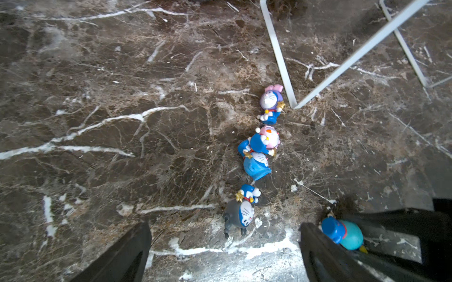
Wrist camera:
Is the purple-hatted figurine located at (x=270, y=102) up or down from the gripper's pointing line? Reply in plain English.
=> It's up.
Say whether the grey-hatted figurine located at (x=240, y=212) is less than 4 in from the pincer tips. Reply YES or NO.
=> YES
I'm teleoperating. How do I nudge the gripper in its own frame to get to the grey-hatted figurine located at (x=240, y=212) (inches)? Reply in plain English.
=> It's 0.7 in to the right, 1.8 in down and 2.0 in forward.
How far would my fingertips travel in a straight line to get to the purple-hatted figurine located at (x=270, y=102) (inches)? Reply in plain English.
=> I estimate 6.3 in.
